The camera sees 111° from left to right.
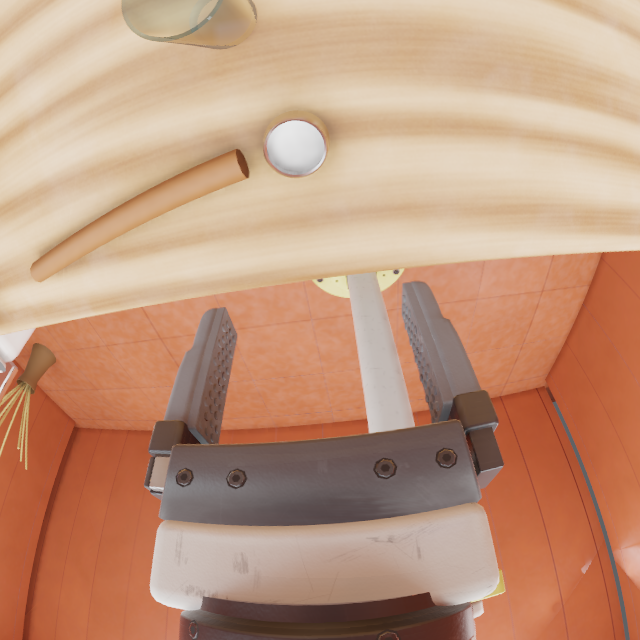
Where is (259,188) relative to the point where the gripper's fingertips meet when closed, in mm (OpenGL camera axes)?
(-33, 72, -46)

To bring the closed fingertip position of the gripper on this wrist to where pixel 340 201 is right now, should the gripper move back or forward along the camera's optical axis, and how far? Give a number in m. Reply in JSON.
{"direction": "forward", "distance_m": 0.054}

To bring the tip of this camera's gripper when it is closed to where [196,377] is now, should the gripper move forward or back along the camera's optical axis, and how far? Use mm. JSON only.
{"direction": "back", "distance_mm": 30}

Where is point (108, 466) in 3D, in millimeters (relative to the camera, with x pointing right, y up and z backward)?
(-1448, -1003, -1773)

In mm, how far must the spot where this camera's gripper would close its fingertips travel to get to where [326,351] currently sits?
1335

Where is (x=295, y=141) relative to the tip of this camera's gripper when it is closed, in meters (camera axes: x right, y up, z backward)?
(-0.011, 0.087, -0.021)

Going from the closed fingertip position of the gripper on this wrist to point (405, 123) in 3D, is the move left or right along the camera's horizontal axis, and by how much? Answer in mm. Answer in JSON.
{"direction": "right", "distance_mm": 48}

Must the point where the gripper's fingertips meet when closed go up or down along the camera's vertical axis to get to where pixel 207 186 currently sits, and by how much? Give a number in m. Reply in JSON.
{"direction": "up", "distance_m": 0.066}

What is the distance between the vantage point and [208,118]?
0.146 meters

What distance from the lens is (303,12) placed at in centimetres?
11.0

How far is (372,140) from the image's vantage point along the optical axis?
0.159m

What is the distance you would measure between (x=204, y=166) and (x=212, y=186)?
1.2 cm

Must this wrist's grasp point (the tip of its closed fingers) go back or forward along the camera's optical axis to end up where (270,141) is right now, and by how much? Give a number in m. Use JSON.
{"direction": "forward", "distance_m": 0.020}

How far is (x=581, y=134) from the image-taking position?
0.468 ft

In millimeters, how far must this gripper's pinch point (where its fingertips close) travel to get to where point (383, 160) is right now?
100

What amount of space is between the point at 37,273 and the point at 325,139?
0.742 ft

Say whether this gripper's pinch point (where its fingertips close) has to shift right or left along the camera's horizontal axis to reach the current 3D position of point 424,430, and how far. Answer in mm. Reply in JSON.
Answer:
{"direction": "right", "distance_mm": 25}

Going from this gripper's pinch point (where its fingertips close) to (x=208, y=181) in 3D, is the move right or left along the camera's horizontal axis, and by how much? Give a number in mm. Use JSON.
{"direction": "left", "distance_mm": 56}

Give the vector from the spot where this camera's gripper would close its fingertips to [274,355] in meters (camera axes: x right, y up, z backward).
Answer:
(-0.203, -0.164, -1.336)
